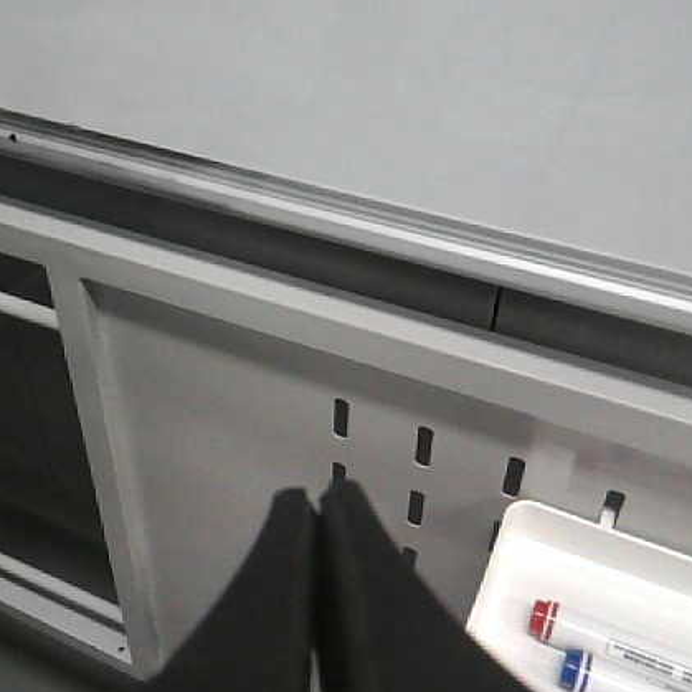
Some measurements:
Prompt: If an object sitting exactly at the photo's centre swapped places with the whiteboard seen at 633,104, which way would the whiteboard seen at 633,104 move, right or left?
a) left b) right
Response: a)

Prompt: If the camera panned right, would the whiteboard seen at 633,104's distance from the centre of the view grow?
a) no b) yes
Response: a)

